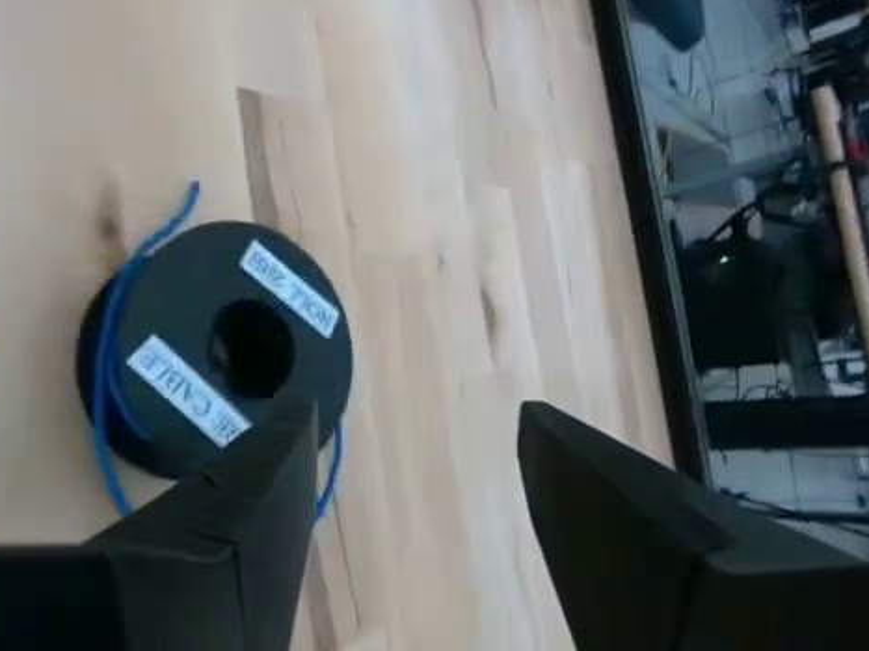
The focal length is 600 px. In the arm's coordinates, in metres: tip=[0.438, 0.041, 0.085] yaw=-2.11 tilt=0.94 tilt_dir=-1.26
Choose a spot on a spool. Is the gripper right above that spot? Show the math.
Spool: pixel (233, 332)
Spot straight below the gripper: (185, 449)
Error right in the picture ~ -0.005 m, ignoring height (the point only appears right of the landing spot because of the viewpoint)
Error up in the picture ~ 0.028 m
Picture right, in the arm's axes = (cos(yaw), sin(yaw)) = (cos(-2.11), sin(-2.11)) = (-0.513, -0.858)
Picture up, in the arm's axes = (-sin(yaw), cos(yaw)) = (0.858, -0.513)
Move = error right * picture right + error up * picture up = -0.005 * (-0.513, -0.858) + 0.028 * (0.858, -0.513) = (0.027, -0.010) m
Goal = tip + move = (0.438, 0.041) + (0.027, -0.010) = (0.465, 0.031) m
Distance to move = sqrt(0.027**2 + (-0.010)**2) = 0.029 m
Lined up (within 0.02 m)? 0.029 >= 0.02, so no
